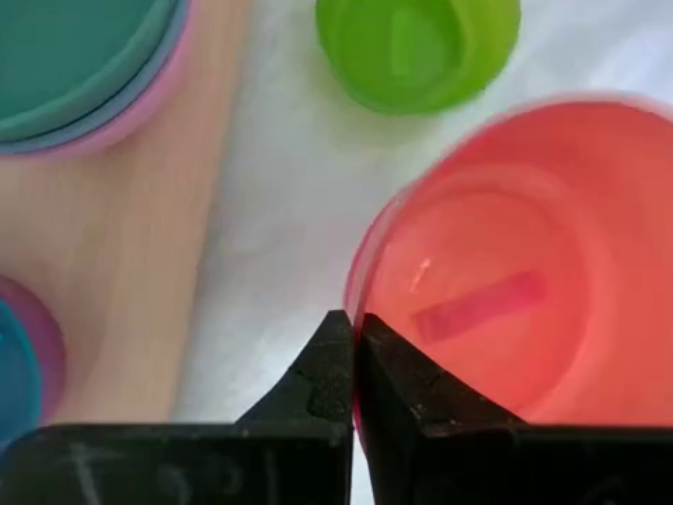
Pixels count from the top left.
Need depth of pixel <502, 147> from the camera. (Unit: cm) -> Approximately 13.8 centimetres.
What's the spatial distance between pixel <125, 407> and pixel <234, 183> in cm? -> Approximately 14.8 centimetres.
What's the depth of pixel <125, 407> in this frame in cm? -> Approximately 24.0 centimetres.
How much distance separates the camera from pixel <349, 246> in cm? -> Approximately 30.1 centimetres.
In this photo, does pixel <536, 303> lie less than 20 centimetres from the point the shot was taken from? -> Yes.
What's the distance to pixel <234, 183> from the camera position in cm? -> Approximately 29.1 centimetres.
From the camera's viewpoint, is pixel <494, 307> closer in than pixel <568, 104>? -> No.
